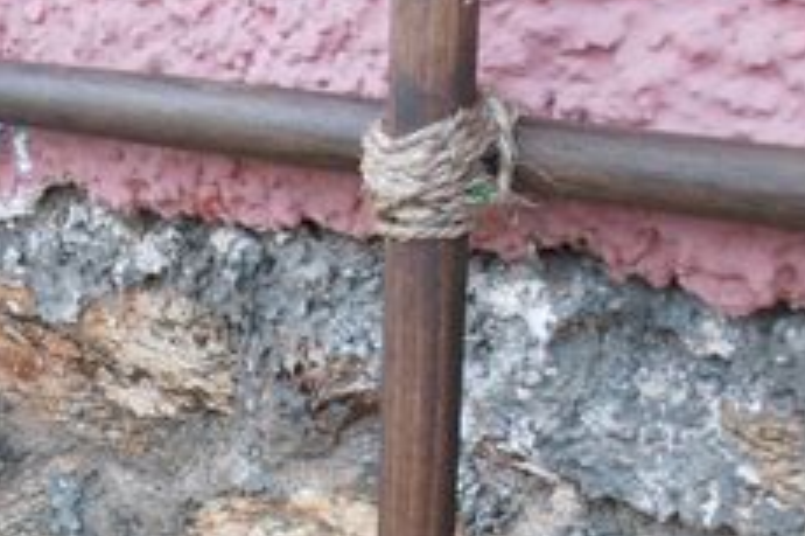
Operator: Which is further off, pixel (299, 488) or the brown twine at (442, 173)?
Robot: Pixel (299, 488) is farther.
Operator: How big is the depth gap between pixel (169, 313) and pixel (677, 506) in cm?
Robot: That's about 12.5 cm.
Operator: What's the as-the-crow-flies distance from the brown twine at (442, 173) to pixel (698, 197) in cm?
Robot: The distance is about 7.2 cm.
